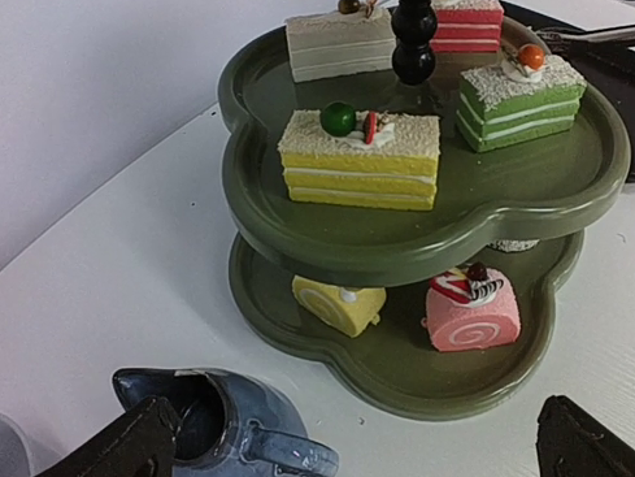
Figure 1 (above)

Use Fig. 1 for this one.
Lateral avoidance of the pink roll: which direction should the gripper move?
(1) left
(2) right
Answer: 1
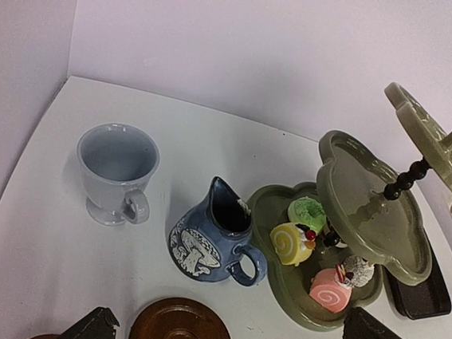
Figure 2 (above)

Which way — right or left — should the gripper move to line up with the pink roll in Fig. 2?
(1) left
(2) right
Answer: 2
